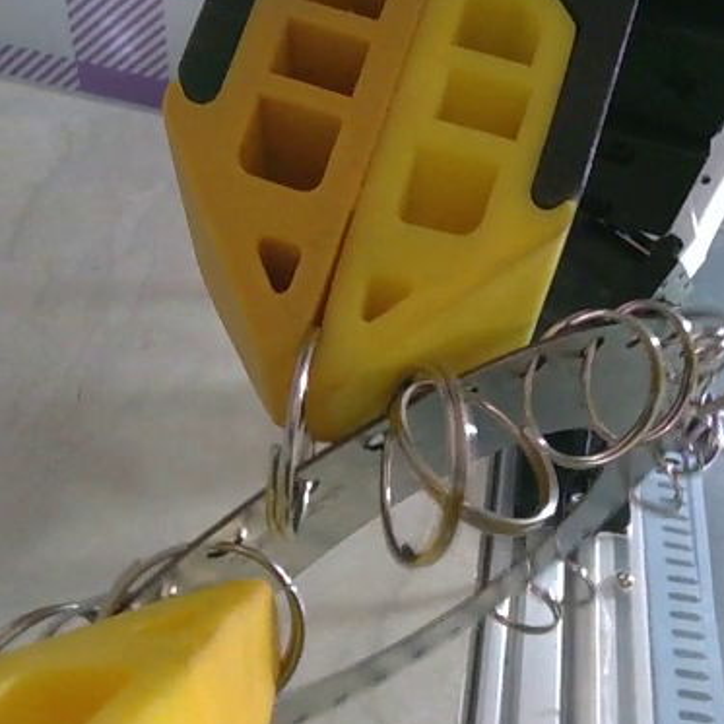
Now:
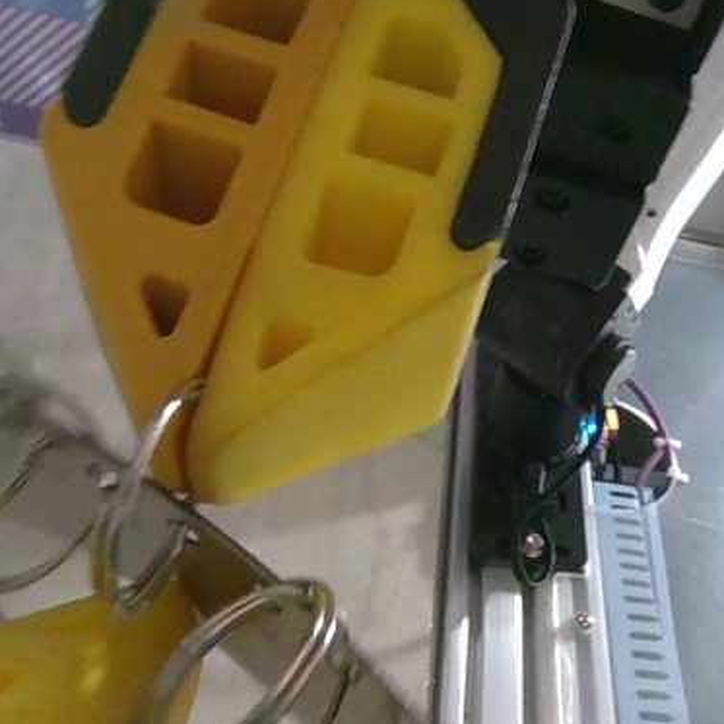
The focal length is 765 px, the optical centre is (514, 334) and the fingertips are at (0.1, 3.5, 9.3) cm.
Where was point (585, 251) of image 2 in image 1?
[649, 201]
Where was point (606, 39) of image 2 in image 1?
out of view
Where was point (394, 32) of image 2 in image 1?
[475, 2]
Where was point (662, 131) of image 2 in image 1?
out of view
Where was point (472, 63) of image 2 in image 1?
[548, 29]
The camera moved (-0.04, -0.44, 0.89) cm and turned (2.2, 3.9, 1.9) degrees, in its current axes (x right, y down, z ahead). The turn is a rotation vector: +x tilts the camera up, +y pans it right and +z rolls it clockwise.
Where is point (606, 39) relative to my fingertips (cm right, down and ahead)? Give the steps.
In image 1: out of view, so can't triangulate
Depth ≈ 12.6 cm
Right of the camera = (x − centre x) × depth ÷ focal length = (606 − 514) × 12.6 ÷ 765 = 1.5 cm
Down from the camera = (y − centre y) × depth ÷ focal length = (39 − 334) × 12.6 ÷ 765 = -4.9 cm
Offset = (right, down, depth) − fingertips = (1.5, -4.9, 12.6) − (0.1, 3.5, 9.3) = (1.4, -8.4, 3.3) cm
Would the fingertips close on that exact spot? no
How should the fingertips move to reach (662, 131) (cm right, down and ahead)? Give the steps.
In image 1: out of view, so can't triangulate
Depth ≈ 13.1 cm
Right of the camera = (x − centre x) × depth ÷ focal length = (662 − 514) × 13.1 ÷ 765 = 2.5 cm
Down from the camera = (y − centre y) × depth ÷ focal length = (131 − 334) × 13.1 ÷ 765 = -3.5 cm
Offset = (right, down, depth) − fingertips = (2.5, -3.5, 13.1) − (0.1, 3.5, 9.3) = (2.4, -7.0, 3.8) cm
Would the fingertips close on that exact spot? no
